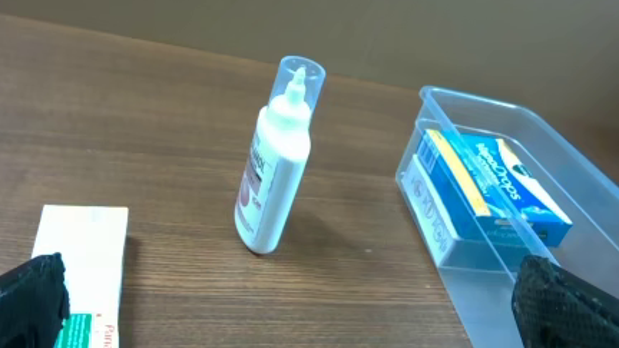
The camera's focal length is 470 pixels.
To avoid the container near (618, 249), the gripper should sidestep left.
Vertical direction in the photo, the container near (618, 249) to the small white bottle: up.
The container near (618, 249) lies, in relation to the small white bottle, on the right side of it in the image.
